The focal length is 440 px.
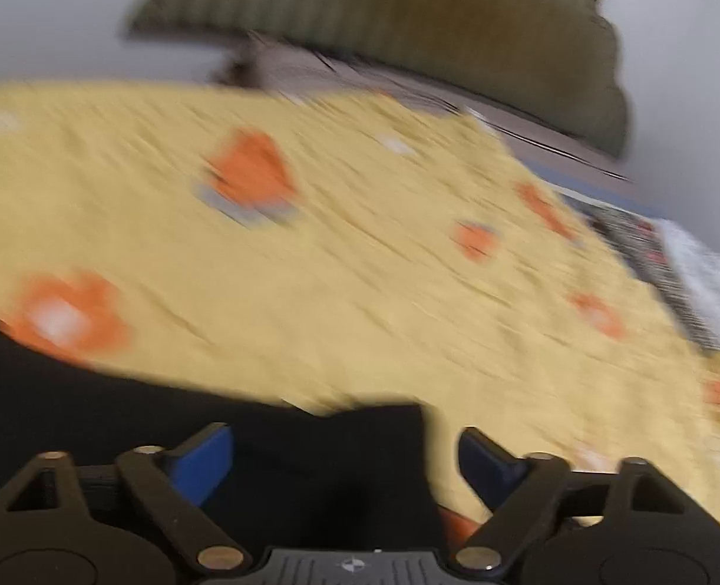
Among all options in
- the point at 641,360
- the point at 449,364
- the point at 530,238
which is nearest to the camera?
the point at 449,364

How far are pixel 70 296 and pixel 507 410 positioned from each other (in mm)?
331

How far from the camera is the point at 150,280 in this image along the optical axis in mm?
293

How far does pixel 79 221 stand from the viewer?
0.312 metres

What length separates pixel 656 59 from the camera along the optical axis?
1.539m

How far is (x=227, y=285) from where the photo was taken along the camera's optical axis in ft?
1.041

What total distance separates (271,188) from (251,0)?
0.953 metres

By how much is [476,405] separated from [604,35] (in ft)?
6.016

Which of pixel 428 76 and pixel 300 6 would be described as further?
pixel 428 76

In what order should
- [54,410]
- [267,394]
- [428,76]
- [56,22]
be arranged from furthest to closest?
[428,76], [56,22], [267,394], [54,410]

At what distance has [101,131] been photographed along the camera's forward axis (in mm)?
425

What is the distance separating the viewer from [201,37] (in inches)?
42.26

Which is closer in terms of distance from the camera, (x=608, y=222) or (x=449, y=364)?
(x=449, y=364)

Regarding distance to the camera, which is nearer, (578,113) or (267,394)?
(267,394)

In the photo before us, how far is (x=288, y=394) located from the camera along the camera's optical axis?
0.880 feet

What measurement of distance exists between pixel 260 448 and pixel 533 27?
1.664 m

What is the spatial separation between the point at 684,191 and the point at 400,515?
2.156 metres

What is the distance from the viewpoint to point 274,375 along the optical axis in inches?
10.80

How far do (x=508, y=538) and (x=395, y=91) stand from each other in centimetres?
115.1

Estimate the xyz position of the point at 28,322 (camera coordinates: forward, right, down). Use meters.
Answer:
(0.228, -0.215, 0.015)

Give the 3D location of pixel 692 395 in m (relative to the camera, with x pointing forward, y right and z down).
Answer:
(0.465, 0.456, 0.129)

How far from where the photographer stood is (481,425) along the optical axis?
0.986 ft

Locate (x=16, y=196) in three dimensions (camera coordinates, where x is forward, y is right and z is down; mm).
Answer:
(307, -311, -96)
